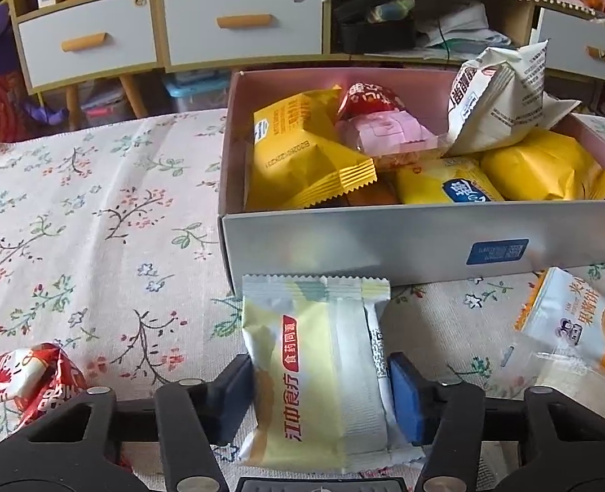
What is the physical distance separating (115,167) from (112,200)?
0.166ft

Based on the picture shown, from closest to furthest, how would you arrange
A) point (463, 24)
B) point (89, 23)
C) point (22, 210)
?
1. point (22, 210)
2. point (89, 23)
3. point (463, 24)

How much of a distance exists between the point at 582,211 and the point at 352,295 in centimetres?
12.7

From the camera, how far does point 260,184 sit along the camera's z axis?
8.27 inches

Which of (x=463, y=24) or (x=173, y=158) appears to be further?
(x=463, y=24)

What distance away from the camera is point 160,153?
31.8 cm

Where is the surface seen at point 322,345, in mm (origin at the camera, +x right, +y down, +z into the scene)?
(7, 36, 149)

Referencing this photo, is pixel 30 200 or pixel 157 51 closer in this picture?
pixel 30 200

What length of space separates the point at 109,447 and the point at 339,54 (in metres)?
1.028

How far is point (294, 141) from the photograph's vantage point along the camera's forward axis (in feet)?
0.676

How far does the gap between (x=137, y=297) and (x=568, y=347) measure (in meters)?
0.206

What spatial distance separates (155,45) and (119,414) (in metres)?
1.009

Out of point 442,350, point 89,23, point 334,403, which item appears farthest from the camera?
point 89,23

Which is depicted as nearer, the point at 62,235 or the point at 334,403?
the point at 334,403

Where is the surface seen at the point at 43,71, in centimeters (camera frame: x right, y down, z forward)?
(-67.4, -45.6, 87.5)

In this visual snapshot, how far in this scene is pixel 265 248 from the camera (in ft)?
0.573

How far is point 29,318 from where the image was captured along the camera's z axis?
19.1 centimetres

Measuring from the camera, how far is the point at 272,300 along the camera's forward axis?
17.0cm

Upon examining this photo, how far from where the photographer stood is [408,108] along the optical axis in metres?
0.341

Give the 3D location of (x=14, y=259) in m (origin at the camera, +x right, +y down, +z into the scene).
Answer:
(-0.186, 0.007, 0.226)

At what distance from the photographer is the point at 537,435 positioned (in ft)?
0.216

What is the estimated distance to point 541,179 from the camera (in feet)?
0.717

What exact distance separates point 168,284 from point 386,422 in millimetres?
133
